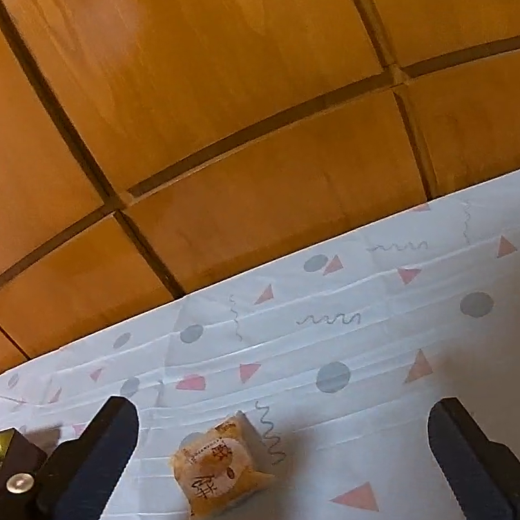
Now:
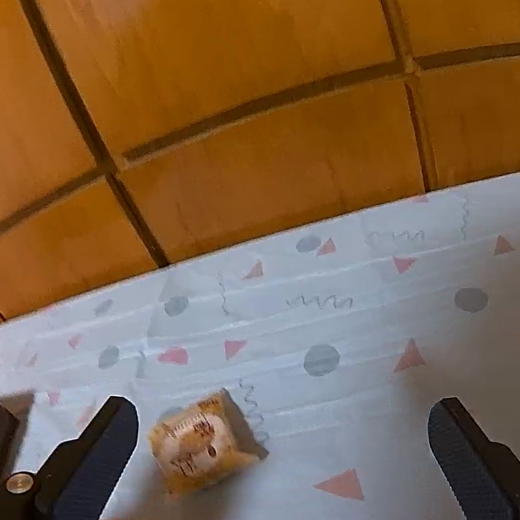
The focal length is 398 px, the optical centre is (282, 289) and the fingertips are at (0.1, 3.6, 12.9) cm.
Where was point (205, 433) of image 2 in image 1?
[223, 456]
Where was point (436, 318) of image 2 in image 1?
[443, 326]
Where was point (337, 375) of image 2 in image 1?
[349, 391]
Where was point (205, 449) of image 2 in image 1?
[224, 471]
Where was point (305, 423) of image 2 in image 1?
[320, 439]
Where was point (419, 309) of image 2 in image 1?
[425, 319]
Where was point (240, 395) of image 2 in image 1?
[257, 417]
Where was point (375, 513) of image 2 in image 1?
out of view
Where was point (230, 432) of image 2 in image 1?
[247, 453]
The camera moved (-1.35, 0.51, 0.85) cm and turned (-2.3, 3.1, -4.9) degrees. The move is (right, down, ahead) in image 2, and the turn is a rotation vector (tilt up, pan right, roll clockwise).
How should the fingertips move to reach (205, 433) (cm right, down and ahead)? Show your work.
Match in image 1: (223, 456)
Lens distortion: noticeable, but triangulation still works here
Corrected for the turn = (223, 456) rotated by (2.3, -3.1, 4.9) degrees = (189, 433)
Shift in x = 189 − 205 = -16 px
Pixels from centre = 189 − 282 = -93 px
Depth = (focal length × move right − pixels from centre × move ahead) ÷ shift = (398 × (-1.35) − (-93) × 0.85) ÷ (-16) = (-537.3 − (-79.05)) ÷ (-16) = -458.25 ÷ (-16) = 28.6 cm
Right of the camera ≈ -5.9 cm
Down from the camera ≈ 11.0 cm
Offset = (right, down, depth) − fingertips = (-5.9, 11.0, 28.6) − (0.1, 3.6, 12.9) = (-6.0, 7.4, 15.7) cm
Between the fingers? no
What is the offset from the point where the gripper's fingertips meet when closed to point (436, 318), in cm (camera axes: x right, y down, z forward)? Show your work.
Match in image 1: (443, 326)
Lens distortion: small
Corrected for the turn = (443, 326) rotated by (2.3, -3.1, 4.9) degrees = (415, 322)
Shift in x = 415 − 436 = -21 px
Pixels from centre = 415 − 282 = 133 px
Depth = (focal length × move right − pixels from centre × move ahead) ÷ shift = (398 × (-1.35) − 133 × 0.85) ÷ (-21) = (-537.3 − 113.05) ÷ (-21) = -650.35 ÷ (-21) = 31.0 cm
Right of the camera ≈ 12.7 cm
Down from the camera ≈ 2.4 cm
Offset = (right, down, depth) − fingertips = (12.7, 2.4, 31.0) − (0.1, 3.6, 12.9) = (12.6, -1.2, 18.1) cm
Between the fingers? no
